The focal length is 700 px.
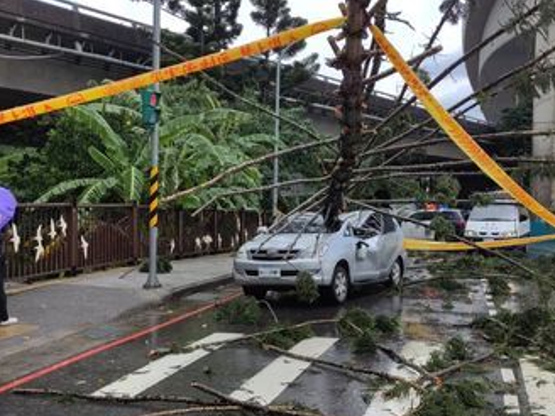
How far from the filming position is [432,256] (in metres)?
22.0

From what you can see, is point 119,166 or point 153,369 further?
point 119,166

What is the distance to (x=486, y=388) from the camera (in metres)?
6.27

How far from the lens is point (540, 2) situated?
721 centimetres

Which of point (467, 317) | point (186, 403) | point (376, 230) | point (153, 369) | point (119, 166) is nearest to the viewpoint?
point (186, 403)

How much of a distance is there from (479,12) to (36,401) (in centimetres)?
4238

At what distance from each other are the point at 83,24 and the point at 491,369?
859 inches

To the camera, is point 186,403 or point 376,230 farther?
point 376,230

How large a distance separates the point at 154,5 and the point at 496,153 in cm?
655

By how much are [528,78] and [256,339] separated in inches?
172

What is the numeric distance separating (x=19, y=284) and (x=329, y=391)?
8.08 meters

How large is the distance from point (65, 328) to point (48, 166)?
46.1 feet

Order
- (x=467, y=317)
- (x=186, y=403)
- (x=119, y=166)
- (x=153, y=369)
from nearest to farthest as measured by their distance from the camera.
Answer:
(x=186, y=403) → (x=153, y=369) → (x=467, y=317) → (x=119, y=166)

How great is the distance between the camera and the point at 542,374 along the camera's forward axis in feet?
22.7

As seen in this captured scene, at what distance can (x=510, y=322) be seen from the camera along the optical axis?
890 centimetres

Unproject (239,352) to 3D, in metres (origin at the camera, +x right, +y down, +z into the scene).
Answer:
(-0.43, 1.65, 7.99)

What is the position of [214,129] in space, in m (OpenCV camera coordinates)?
(-2.27, -2.81, 25.20)

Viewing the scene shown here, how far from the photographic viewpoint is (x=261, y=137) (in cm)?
2443

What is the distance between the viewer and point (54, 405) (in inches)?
237

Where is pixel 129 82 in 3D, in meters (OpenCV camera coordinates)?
(-1.38, -1.17, 6.57)

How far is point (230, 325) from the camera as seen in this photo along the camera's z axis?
9.78m

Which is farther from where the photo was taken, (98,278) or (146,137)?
(146,137)

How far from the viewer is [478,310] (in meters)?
11.3
